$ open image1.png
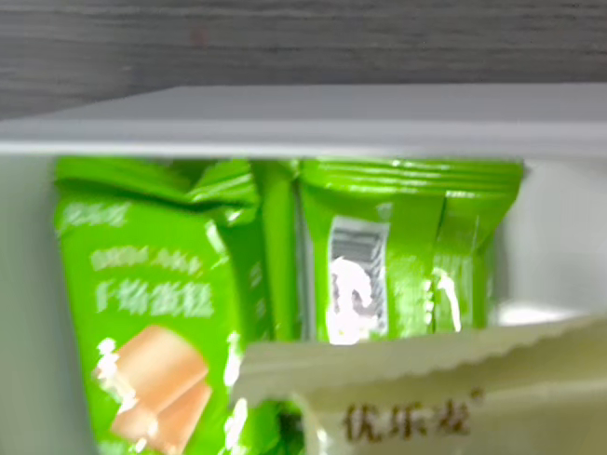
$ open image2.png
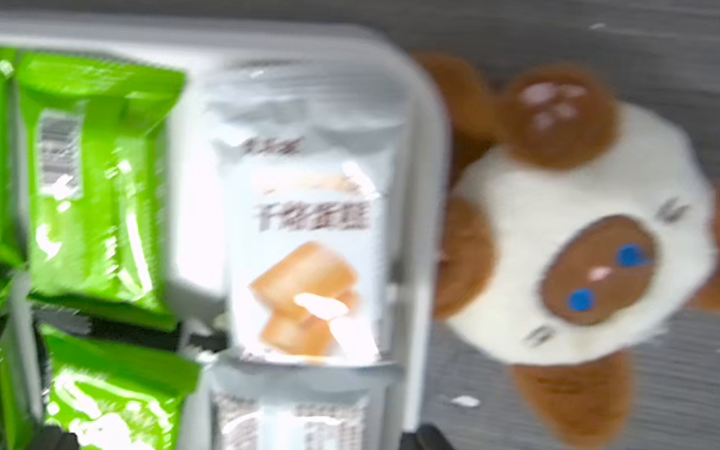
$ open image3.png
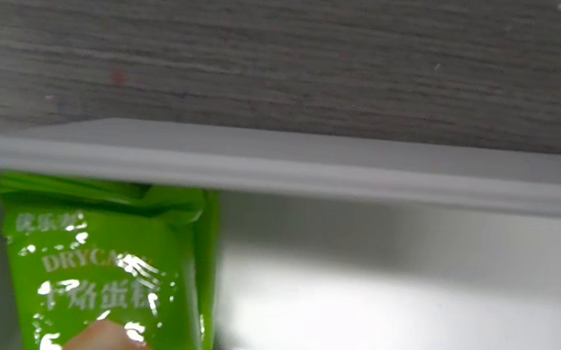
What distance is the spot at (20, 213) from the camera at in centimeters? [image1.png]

Around 15.1 cm

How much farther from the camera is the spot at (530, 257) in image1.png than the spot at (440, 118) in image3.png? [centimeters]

2.9 cm

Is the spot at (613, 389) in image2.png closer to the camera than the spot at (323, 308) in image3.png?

No

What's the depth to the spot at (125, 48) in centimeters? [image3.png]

Around 11.7 cm

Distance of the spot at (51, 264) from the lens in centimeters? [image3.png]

Around 9.5 cm

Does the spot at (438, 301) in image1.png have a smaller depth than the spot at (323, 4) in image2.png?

Yes

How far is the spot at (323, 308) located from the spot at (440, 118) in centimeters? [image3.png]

Around 6.7 cm

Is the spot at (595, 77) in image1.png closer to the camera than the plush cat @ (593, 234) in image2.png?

Yes

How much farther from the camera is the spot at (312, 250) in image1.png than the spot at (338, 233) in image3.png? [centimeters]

3.1 cm

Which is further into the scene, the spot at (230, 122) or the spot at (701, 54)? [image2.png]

The spot at (701, 54)

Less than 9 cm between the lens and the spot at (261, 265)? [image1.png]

No

